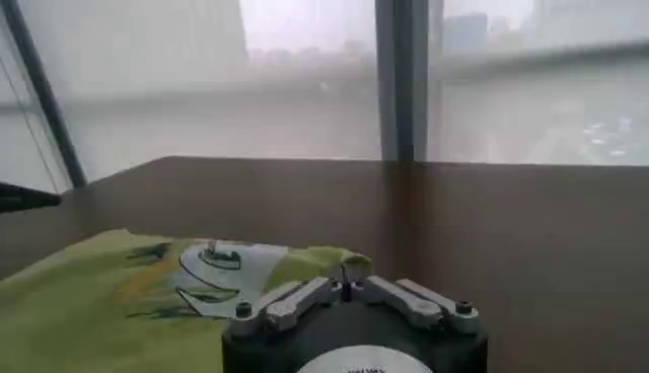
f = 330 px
The distance from the camera to the surface at x=474, y=80 is 25.1 inches.
From the lens, the surface at x=45, y=348 is about 8.8 inches away.
The estimated distance from the surface at x=474, y=80 to the surface at x=279, y=40 is 16.7 inches.
Along the camera's viewing axis, the surface at x=22, y=134 is 45.1 inches out.
